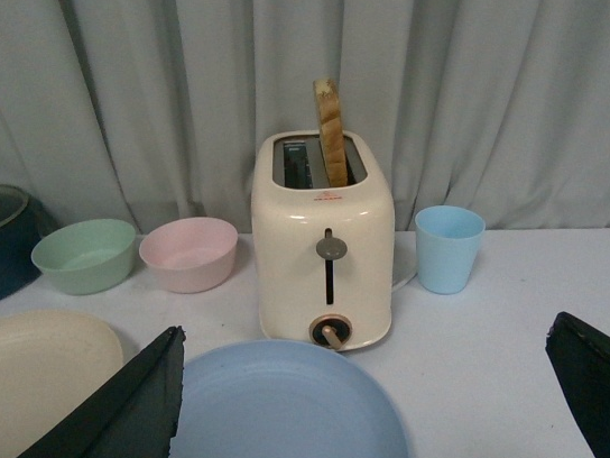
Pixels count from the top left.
[request] Please give the horizontal and the vertical move that line up the jaws with the light blue plate seen at (x=279, y=414). A rough figure will do.
[reply] Left by 36 millimeters / down by 251 millimeters.
[request] Teleop check — nudging the hand 320 millimeters forward, would it still be short of the light blue plate seen at (x=279, y=414)?
[reply] No.
